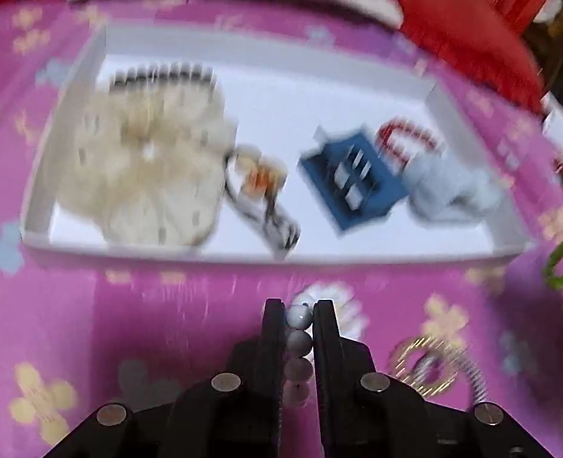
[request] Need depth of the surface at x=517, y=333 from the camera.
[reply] approximately 23.5 cm
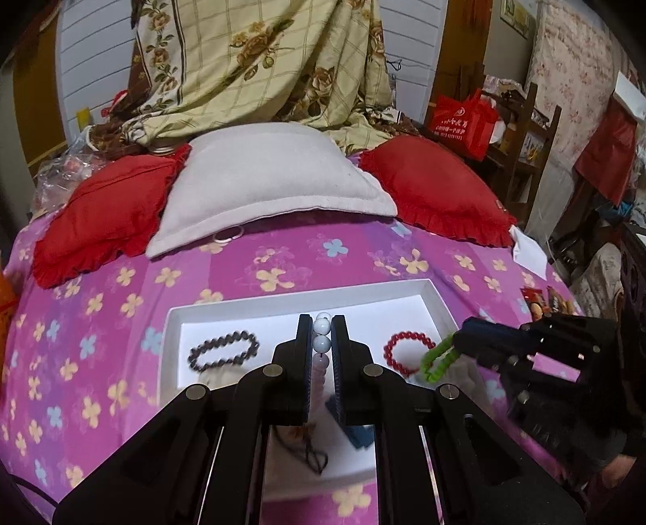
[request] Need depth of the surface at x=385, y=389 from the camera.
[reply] approximately 6.7 cm
